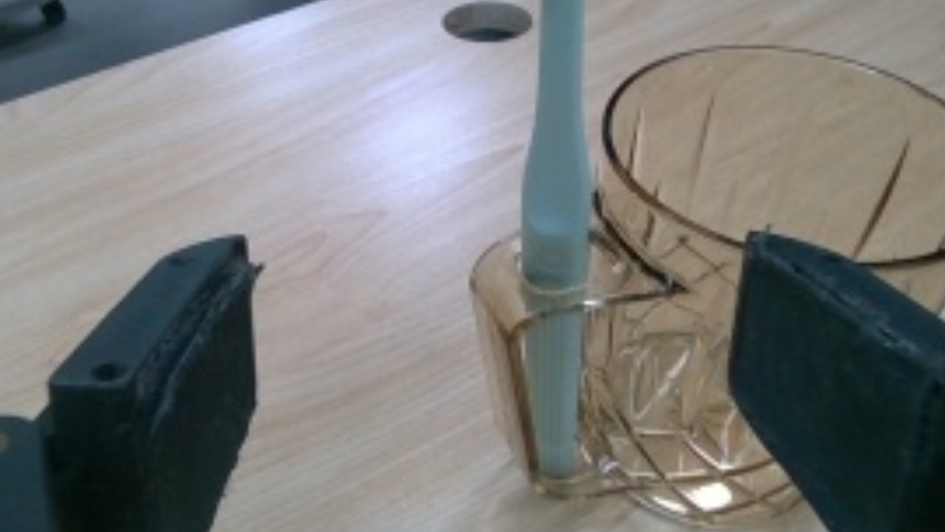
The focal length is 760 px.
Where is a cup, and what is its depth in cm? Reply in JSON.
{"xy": [764, 138], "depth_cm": 19.7}
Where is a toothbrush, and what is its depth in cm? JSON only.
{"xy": [558, 180], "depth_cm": 13.0}
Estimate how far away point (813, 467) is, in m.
0.08
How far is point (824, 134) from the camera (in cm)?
18.8
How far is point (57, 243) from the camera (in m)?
0.30
